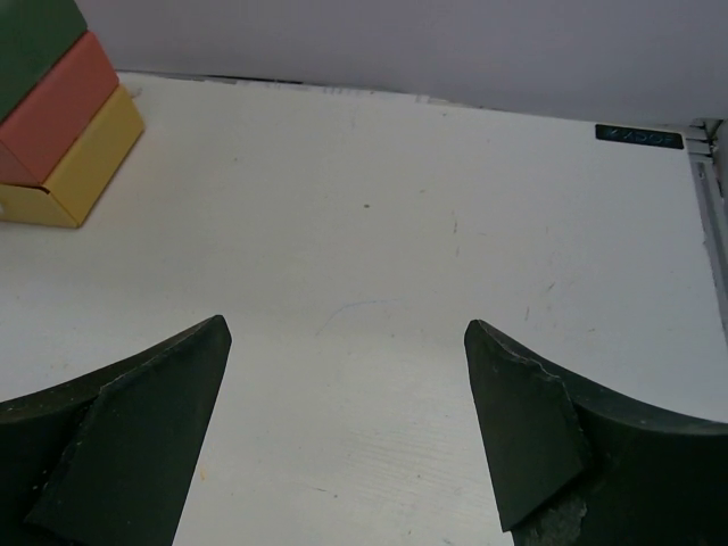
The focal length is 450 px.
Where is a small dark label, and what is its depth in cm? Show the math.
Pixel: (637, 134)
Opposite edges: (595, 131), (682, 141)
Size in pixels = sqrt((682 - 595)**2 + (141 - 131)**2) = 88 px
Real size ~ 10.9 cm
Distance from the camera = focal length * real size / size in pixels = 450 * 10.9 / 88 = 55.7 cm
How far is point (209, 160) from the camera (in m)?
0.620
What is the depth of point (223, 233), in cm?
54.7
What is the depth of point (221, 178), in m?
0.600
